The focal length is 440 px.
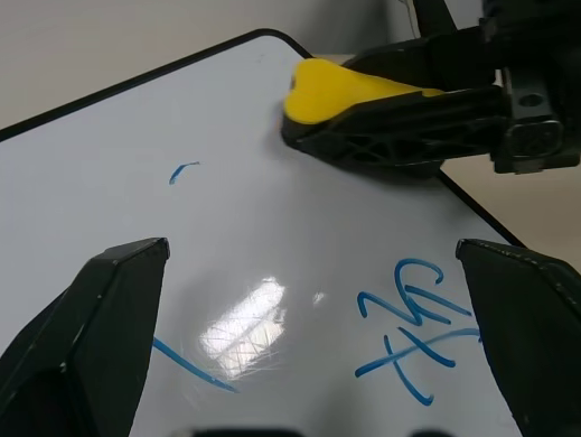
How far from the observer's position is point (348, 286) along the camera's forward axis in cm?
15.9

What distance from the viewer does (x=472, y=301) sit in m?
0.10

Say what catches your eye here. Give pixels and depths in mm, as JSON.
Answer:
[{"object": "blue scribble", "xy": [413, 322], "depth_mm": 158}, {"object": "short stroke", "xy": [184, 362], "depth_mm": 129}, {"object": "eraser", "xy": [352, 89], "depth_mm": 170}, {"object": "tiny dash", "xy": [178, 170], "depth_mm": 165}]

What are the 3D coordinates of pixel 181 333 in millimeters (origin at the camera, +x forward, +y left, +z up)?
(134, 34, -36)

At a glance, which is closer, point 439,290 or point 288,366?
point 288,366

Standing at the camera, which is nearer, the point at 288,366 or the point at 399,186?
the point at 288,366

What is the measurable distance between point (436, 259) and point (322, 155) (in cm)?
6.2

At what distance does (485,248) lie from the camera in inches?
3.79

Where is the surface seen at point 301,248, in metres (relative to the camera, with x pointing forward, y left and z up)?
(0.162, -0.004, -0.011)

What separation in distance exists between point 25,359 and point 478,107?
0.460ft

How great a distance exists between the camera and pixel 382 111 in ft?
0.50

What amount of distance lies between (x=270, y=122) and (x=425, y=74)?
6.6 cm

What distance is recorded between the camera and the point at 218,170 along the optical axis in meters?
0.17

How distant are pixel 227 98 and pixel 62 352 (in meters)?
0.15

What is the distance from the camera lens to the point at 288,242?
161 millimetres

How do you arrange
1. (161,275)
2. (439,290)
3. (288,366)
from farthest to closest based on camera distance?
(439,290) > (288,366) > (161,275)

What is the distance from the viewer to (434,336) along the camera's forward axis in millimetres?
157

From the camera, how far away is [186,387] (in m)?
0.13
